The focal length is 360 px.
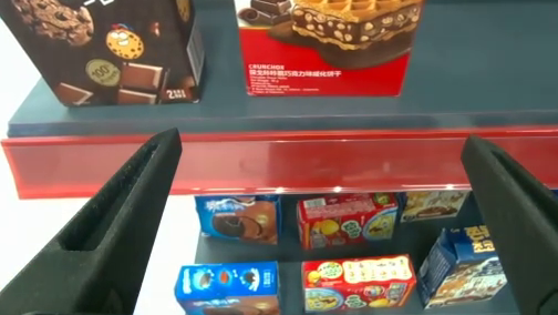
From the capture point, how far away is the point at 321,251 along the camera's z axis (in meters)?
0.549

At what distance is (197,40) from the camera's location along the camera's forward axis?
0.220m

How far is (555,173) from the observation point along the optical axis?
8.12 inches

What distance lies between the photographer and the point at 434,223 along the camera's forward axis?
0.561m

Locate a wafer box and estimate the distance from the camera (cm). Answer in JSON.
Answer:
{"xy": [324, 28], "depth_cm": 18.2}

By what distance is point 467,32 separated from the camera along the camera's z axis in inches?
10.01

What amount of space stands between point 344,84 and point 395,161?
0.174 feet

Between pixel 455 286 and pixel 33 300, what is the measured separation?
1.557 ft

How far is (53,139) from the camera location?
0.210 metres

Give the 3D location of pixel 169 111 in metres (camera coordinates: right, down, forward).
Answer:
(-0.064, -0.027, 0.218)

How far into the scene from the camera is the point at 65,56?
19.4 centimetres

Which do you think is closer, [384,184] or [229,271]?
[384,184]

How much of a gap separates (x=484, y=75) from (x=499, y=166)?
14.5cm

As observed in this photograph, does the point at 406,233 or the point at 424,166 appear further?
the point at 406,233

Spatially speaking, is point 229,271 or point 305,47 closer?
point 305,47

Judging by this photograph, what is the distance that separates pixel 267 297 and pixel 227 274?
0.058 metres

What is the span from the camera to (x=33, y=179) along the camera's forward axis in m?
0.219

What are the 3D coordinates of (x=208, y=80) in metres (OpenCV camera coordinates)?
(-0.044, -0.048, 0.231)
